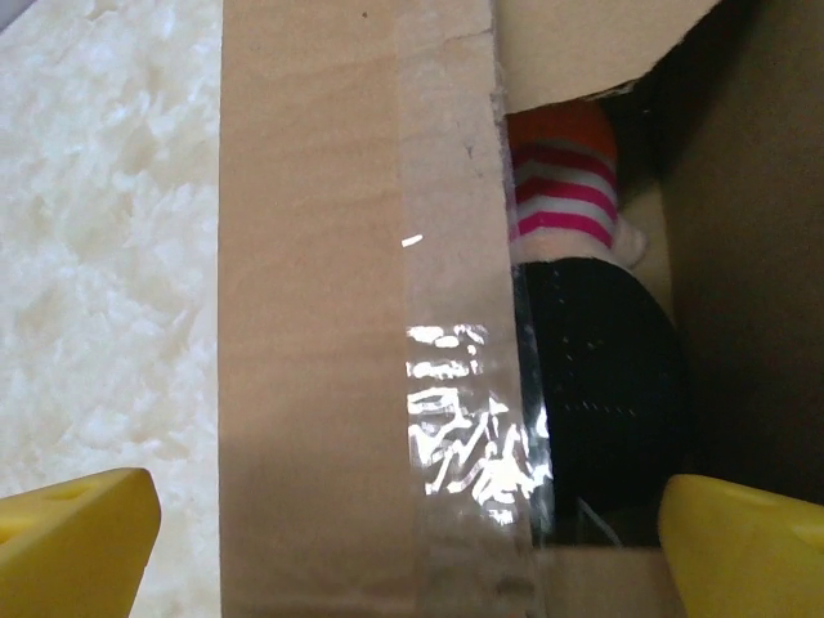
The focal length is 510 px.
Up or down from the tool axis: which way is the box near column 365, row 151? up
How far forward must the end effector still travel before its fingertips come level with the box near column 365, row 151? 0.049 m
